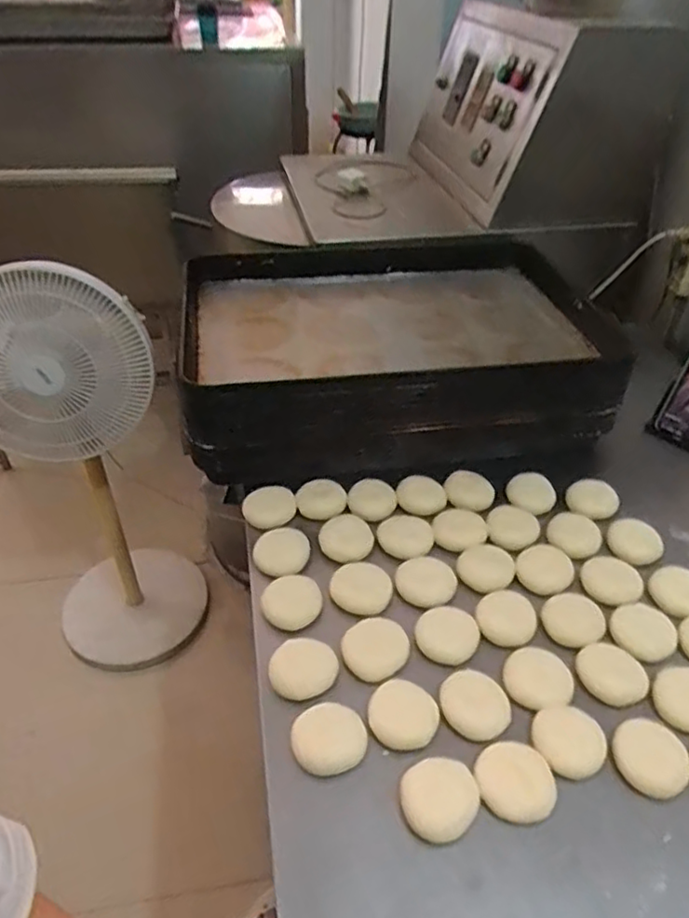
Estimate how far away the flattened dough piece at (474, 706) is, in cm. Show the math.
Edges: (474, 670), (474, 742)
Actual size ≈ 6.9 cm
Size in the image = 742 − 670 = 72 px
Focal length ≈ 640 px
Distance = focal length × actual size ÷ size in the image = 640 × 6.9 ÷ 72 = 61.3 cm
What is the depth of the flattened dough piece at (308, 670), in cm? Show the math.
Edges: (267, 670), (339, 670)
Actual size ≈ 7.3 cm
Size in the image = 339 − 267 = 72 px
Distance = focal length × actual size ÷ size in the image = 640 × 7.3 ÷ 72 = 64.9 cm
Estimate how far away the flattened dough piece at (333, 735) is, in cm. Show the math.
Edges: (290, 740), (368, 740)
Actual size ≈ 7.2 cm
Size in the image = 368 − 290 = 78 px
Distance = focal length × actual size ÷ size in the image = 640 × 7.2 ÷ 78 = 59.1 cm
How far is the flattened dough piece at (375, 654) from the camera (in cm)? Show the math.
Edges: (340, 649), (410, 649)
Actual size ≈ 7.3 cm
Size in the image = 410 − 340 = 70 px
Distance = focal length × actual size ÷ size in the image = 640 × 7.3 ÷ 70 = 66.7 cm
